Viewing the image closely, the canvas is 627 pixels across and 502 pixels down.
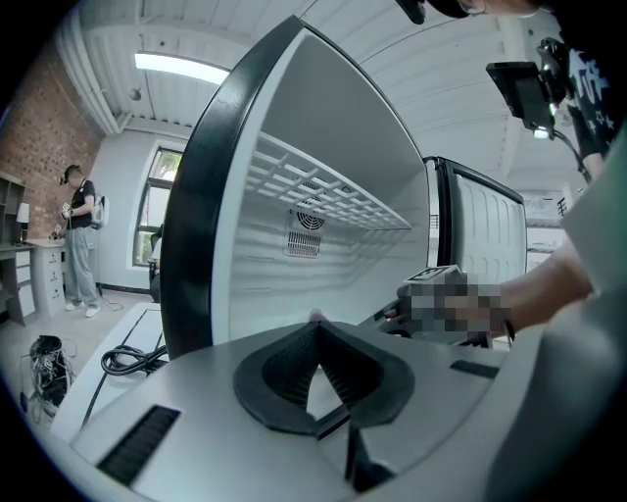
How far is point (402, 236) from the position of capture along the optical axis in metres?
0.336

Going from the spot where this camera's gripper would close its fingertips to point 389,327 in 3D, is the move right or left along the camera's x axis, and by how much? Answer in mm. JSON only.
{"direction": "right", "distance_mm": 92}

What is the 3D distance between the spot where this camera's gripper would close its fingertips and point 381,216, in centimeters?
23.0

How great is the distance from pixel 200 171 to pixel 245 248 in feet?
0.745

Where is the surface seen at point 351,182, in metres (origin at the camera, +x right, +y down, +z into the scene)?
(0.043, -0.080, 0.164)

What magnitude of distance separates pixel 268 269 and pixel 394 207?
0.344 m

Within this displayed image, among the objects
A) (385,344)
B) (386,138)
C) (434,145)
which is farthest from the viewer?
(434,145)

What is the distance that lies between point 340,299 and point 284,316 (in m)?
0.182

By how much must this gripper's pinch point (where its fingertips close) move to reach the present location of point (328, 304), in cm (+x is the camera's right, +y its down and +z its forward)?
(3.0, 9.8, 28.6)

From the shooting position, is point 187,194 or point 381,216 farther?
point 381,216

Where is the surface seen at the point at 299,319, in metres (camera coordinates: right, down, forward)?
(-0.038, 0.167, 0.337)

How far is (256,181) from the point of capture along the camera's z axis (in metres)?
0.177

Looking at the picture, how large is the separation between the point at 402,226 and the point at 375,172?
15.7 centimetres

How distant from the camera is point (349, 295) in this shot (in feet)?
1.428

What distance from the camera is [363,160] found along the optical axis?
0.999 ft

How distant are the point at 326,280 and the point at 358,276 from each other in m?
0.102

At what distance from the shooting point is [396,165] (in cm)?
30.2

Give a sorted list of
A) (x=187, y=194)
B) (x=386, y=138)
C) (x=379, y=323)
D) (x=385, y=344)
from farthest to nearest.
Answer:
(x=386, y=138), (x=379, y=323), (x=385, y=344), (x=187, y=194)

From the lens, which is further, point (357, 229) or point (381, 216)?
point (357, 229)

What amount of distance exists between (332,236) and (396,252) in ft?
0.555

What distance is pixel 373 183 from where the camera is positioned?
1.261 ft

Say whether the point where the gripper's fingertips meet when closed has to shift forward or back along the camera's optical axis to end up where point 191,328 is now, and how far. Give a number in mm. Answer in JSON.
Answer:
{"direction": "back", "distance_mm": 62}

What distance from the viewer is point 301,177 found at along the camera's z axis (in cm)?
16.2

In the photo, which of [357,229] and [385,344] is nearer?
[385,344]

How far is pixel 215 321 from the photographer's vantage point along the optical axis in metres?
0.054

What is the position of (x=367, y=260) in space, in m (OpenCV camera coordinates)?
(0.150, 0.029, 0.405)

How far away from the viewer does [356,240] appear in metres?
0.439
